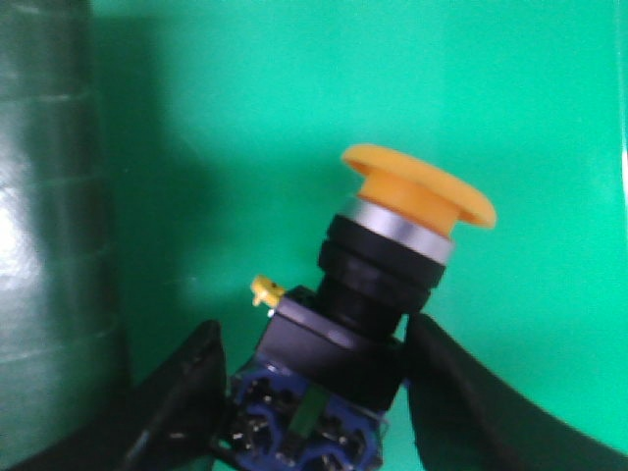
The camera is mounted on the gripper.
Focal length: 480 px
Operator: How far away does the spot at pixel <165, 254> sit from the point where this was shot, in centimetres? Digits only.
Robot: 15.6
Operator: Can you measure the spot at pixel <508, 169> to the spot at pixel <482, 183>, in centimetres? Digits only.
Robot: 1.3
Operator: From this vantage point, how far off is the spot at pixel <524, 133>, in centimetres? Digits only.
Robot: 18.8
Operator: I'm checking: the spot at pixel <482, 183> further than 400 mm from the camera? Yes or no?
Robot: No
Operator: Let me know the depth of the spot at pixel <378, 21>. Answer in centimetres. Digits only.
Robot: 17.4
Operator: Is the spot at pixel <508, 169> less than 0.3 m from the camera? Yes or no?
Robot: Yes
